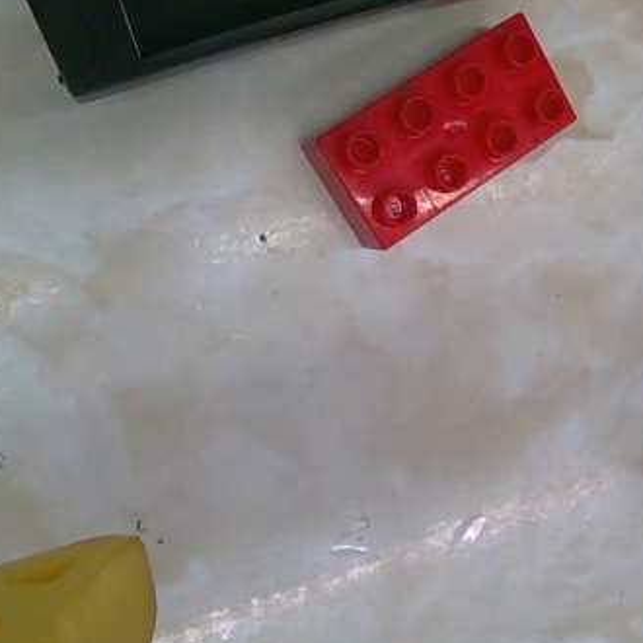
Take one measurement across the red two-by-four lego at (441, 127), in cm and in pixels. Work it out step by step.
True span ≈ 3.1 cm
Opposite edges: (411, 79), (478, 186)
Span in the image = √((478 - 411)² + (186 - 79)²) = 126 px
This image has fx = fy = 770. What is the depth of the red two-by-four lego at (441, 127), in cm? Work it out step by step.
Depth = focal length × true span / span in the image = 770 × 3.1 / 126 = 18.9 cm
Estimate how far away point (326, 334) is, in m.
0.205
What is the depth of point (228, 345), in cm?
19.7
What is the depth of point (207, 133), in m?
0.190
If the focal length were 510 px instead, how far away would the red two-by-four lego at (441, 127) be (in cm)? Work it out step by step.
Depth = focal length × true span / span in the image = 510 × 3.1 / 126 = 12.5 cm
